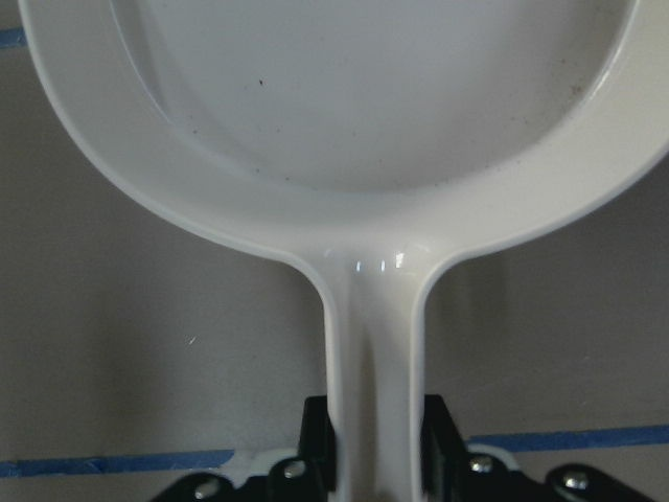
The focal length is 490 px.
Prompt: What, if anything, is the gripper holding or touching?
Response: It is gripping the handle of a white, pan-like object.

Prompt: Report the depth difference of the pan at [345, 105] with respect to the point at [128, 185].
Response: 6 cm farther.

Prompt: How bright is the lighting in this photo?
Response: Fairly dim

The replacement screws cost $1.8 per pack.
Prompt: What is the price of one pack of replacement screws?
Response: $1.8

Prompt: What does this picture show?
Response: A glossy white pan-like object with a handle is held by a dark gripper above a grey surface marked with blue tape.

